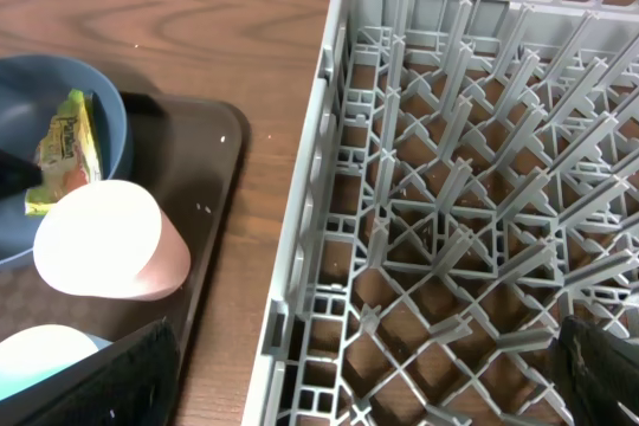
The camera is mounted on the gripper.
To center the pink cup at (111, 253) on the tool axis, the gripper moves 0.154 metres to the left and 0.050 metres down.
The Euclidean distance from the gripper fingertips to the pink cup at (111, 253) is 0.207 metres.
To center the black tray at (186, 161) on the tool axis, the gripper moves 0.164 metres to the left and 0.035 metres down.
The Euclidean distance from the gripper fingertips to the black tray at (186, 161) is 0.320 metres.
